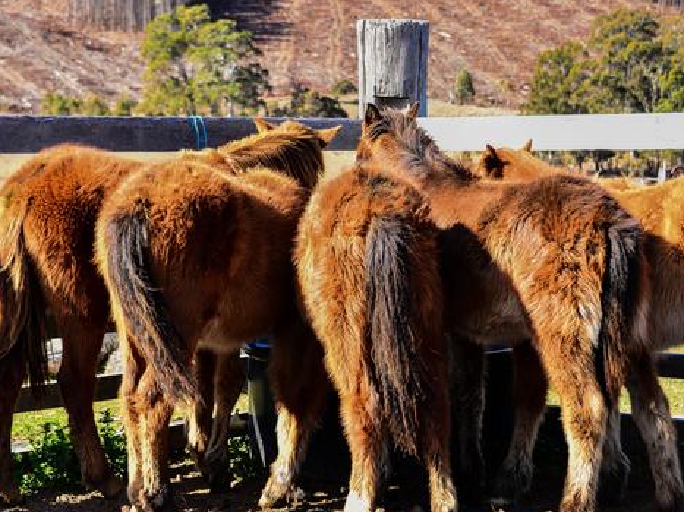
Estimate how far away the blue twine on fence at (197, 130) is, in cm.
632.8
